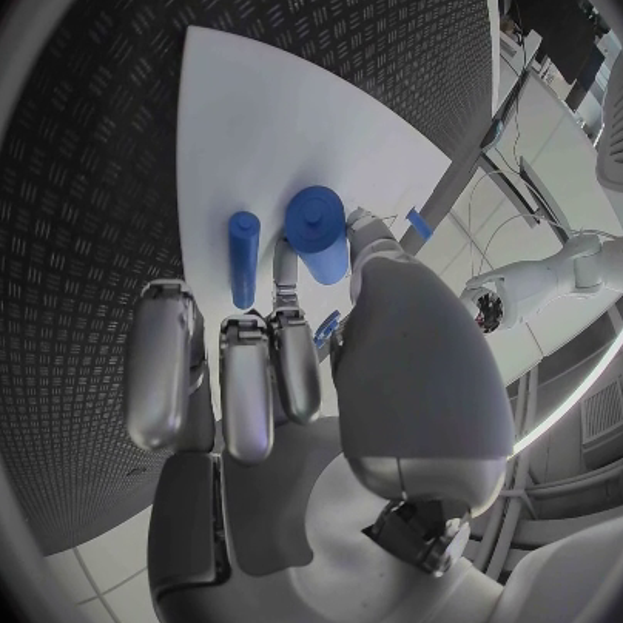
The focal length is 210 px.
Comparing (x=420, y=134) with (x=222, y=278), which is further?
(x=420, y=134)

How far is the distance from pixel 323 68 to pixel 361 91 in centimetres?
2.9

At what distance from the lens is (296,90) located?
0.062 m

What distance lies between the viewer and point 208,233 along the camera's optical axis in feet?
0.271

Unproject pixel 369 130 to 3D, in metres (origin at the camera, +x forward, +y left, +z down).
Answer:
(0.103, -0.034, -0.087)

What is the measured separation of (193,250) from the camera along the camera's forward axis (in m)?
0.082

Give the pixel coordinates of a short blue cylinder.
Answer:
[319,235]

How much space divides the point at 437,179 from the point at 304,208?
28.9cm

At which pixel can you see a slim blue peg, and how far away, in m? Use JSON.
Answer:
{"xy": [242, 256], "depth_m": 0.087}

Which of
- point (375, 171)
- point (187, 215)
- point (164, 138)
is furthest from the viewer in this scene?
point (375, 171)

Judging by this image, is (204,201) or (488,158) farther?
(488,158)

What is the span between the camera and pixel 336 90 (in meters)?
0.071

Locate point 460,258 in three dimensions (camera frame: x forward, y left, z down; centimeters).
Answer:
(117.4, -100.9, -28.1)

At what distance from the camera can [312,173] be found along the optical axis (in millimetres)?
101

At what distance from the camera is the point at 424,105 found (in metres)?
0.117

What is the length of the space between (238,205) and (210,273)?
0.033 m

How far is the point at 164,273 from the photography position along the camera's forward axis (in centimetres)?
8.4

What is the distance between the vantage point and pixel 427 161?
19.6cm
